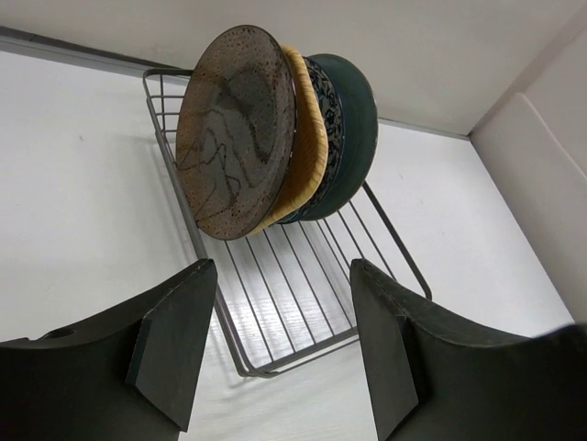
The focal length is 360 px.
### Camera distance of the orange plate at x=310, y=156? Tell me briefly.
0.368 meters from the camera.

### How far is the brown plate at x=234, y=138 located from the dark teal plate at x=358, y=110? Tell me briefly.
About 0.147 meters.

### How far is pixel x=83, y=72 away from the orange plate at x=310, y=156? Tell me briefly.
Just about 0.434 meters.

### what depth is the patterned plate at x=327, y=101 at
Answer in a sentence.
I'd estimate 0.407 meters.

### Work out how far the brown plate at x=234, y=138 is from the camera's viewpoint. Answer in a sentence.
That's 0.401 meters.

